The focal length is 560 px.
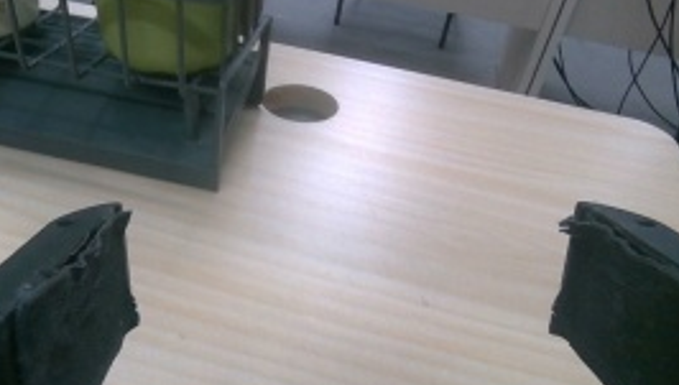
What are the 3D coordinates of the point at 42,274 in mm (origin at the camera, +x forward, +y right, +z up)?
(69, -39, -11)

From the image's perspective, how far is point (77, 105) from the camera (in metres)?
0.28

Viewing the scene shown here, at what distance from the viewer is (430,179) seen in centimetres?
31.6

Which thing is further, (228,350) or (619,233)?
(228,350)

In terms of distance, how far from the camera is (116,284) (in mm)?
89

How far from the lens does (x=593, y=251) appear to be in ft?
0.31

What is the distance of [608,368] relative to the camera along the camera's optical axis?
9.2 centimetres

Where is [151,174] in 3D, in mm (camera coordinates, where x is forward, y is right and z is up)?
(276, -96, 9)

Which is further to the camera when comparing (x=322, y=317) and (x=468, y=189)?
(x=468, y=189)

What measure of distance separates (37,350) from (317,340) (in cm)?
16.0

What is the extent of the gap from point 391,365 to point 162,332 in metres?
0.09

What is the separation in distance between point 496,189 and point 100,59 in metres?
0.23

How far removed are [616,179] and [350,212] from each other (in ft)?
0.57

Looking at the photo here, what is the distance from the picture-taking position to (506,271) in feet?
0.87

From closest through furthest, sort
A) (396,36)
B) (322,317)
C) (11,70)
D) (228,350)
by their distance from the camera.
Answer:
1. (228,350)
2. (322,317)
3. (11,70)
4. (396,36)

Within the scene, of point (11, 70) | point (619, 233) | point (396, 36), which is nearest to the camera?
point (619, 233)

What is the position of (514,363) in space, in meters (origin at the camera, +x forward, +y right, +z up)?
(0.225, 0.069, -0.068)

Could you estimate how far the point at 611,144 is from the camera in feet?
1.25

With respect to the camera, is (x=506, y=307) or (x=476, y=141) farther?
(x=476, y=141)

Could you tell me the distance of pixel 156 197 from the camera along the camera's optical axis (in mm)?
267

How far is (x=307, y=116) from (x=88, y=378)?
0.928 ft

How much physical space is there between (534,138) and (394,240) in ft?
0.50

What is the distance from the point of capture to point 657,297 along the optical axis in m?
0.08
